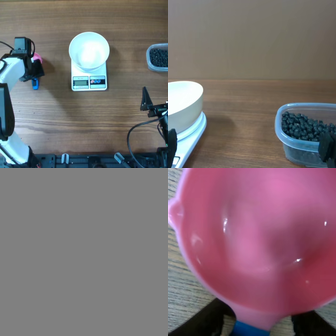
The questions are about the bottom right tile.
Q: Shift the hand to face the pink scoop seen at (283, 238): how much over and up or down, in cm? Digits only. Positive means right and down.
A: 1.4, -4.1
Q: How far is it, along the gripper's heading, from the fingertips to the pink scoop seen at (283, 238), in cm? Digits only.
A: 1.3
